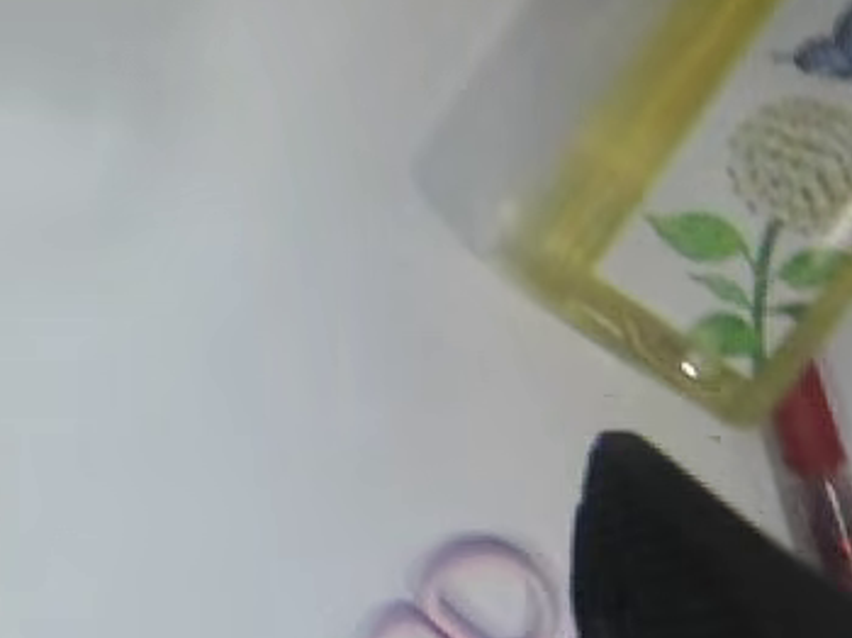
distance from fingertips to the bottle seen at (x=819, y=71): 6.3 inches
